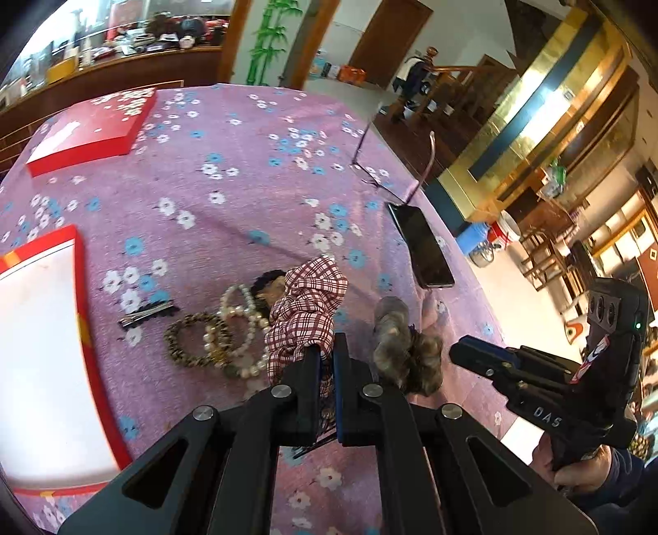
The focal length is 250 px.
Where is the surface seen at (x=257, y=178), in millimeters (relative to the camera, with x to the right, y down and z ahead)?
(-102, -141, 339)

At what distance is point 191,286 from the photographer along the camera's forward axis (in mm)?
230

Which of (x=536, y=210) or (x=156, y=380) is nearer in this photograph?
(x=156, y=380)

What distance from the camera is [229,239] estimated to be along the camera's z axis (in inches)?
10.77

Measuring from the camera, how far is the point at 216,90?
0.44 meters

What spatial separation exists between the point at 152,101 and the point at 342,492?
71.1 centimetres

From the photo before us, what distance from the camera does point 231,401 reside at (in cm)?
19.1

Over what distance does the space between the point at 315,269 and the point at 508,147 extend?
183.8 centimetres

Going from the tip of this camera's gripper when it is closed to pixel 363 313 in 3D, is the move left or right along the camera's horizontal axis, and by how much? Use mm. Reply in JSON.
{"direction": "right", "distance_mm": 42}

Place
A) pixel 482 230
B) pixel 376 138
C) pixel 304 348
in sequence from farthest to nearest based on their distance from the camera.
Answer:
pixel 482 230 → pixel 376 138 → pixel 304 348

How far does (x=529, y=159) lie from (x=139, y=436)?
6.827 feet

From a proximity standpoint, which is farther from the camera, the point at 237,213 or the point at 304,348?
the point at 237,213

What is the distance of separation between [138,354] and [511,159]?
1.97 m

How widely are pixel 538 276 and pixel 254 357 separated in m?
3.18

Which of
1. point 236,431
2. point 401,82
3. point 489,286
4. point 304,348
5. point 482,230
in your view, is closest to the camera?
point 236,431

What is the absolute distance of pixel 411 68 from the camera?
181.7 centimetres

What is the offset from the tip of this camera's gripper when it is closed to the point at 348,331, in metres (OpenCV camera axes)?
(0.023, 0.026, 0.139)

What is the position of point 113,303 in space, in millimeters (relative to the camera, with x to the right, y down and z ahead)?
(-215, 28, 185)

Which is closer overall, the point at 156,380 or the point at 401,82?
the point at 156,380

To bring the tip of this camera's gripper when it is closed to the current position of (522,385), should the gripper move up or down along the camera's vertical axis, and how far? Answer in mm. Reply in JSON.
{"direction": "down", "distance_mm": 33}

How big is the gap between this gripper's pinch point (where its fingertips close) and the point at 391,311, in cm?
11.6

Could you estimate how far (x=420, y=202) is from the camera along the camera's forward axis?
45.5 centimetres

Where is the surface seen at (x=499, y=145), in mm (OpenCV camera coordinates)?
(1184, -901, 1279)

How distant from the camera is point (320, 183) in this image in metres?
0.38

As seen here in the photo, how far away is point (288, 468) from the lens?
0.573ft

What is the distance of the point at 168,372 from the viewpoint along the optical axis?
0.594ft

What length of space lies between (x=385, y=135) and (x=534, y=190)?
163.7cm
